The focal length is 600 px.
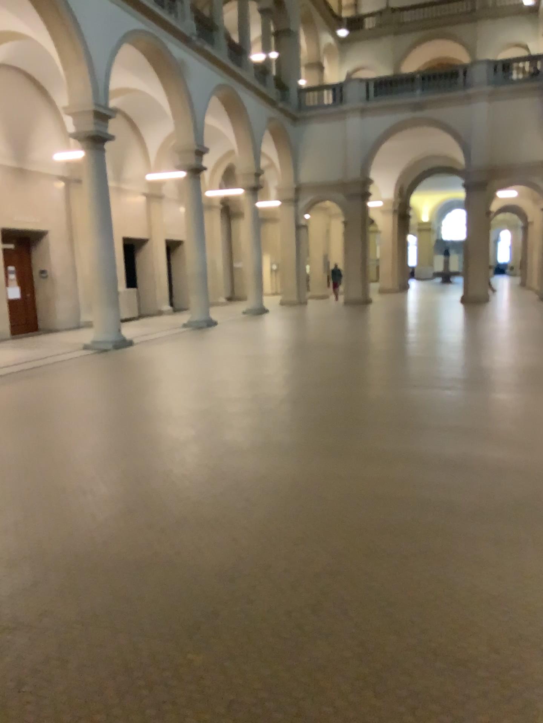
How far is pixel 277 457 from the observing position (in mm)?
4734

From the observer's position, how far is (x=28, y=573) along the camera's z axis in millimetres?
3084

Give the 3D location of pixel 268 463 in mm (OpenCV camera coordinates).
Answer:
(-13, 849, 4617)

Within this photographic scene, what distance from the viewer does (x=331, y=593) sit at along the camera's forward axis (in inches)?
110

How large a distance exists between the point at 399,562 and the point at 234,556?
0.86 m

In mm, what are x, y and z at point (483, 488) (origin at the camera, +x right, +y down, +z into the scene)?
(1426, 904, 3992)

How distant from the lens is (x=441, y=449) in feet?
15.8

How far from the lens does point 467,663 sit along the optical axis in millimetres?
2291

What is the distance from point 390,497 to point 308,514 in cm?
60

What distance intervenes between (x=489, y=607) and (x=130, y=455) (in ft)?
10.1

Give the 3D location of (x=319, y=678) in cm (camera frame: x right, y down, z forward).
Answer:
(19, 122, 225)

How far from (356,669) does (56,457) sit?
3.29m

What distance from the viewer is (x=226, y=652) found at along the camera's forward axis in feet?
7.91

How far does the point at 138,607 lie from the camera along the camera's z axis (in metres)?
2.74

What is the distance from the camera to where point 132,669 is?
232 centimetres

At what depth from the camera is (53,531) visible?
11.7ft

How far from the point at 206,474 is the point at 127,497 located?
2.04ft
